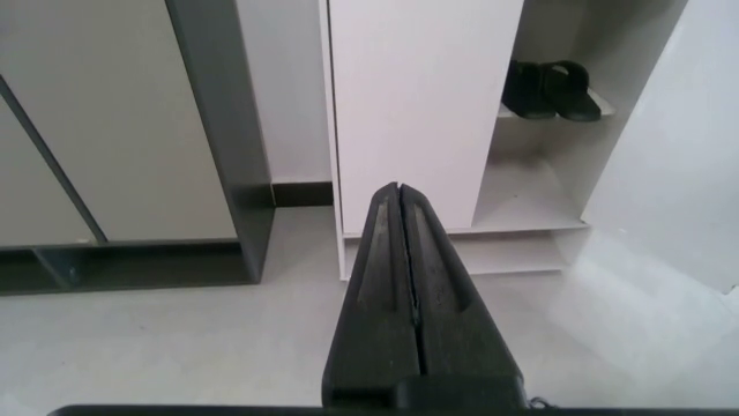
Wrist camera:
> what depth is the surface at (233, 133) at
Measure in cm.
About 65.4 centimeters.
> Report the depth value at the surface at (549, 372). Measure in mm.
675 millimeters or so.
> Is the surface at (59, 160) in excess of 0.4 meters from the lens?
yes
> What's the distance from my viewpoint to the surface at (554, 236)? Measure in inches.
I'd estimate 33.1 inches.
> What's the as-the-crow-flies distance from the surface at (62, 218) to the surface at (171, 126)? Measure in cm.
29.3 centimeters or so.
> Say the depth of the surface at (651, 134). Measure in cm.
Maybe 57.6 centimeters.
